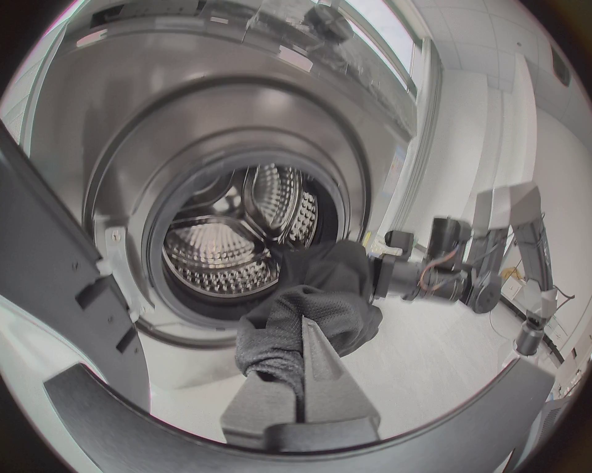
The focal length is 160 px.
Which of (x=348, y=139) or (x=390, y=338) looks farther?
(x=390, y=338)

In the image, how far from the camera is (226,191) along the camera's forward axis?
0.401 metres

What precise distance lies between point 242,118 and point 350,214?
238 millimetres

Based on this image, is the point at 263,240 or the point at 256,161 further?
the point at 263,240

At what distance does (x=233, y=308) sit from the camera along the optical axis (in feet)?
0.989

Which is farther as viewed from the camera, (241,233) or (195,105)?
(241,233)

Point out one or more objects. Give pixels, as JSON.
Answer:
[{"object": "black garment", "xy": [326, 283]}]

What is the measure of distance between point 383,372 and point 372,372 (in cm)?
5.3

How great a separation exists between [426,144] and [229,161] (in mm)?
2317

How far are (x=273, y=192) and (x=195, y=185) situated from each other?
0.399 m

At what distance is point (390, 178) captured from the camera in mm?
297

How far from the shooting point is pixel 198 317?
0.214 meters

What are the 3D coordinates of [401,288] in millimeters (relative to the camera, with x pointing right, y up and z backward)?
(138, -68, -179)

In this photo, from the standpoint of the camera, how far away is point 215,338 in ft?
0.826

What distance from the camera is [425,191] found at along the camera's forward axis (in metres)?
1.758

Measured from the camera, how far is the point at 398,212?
170.3 cm

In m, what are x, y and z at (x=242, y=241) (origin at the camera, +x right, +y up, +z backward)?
(-0.183, -0.019, -0.534)

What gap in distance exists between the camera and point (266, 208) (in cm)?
51.9
